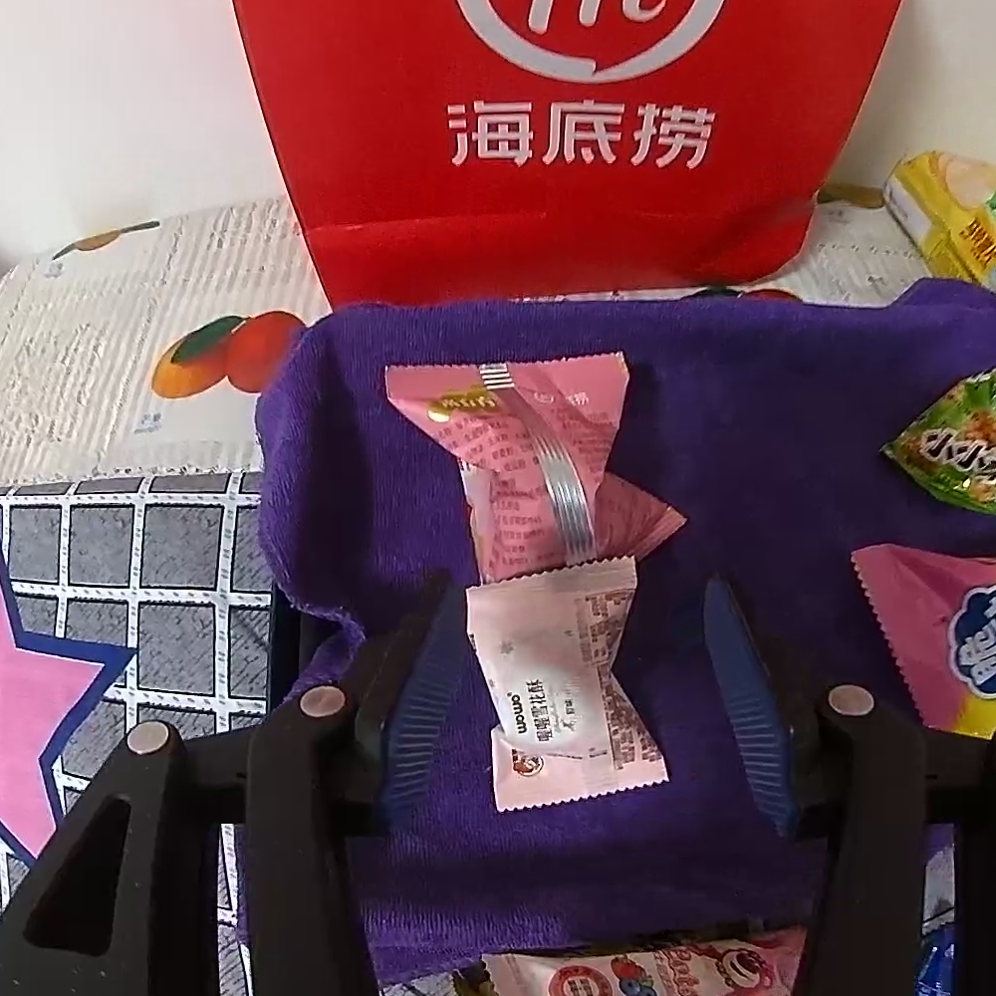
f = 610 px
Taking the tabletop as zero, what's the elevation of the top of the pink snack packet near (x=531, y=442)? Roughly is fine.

7 cm.

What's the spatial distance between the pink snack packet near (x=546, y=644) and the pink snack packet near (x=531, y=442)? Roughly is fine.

6 cm.

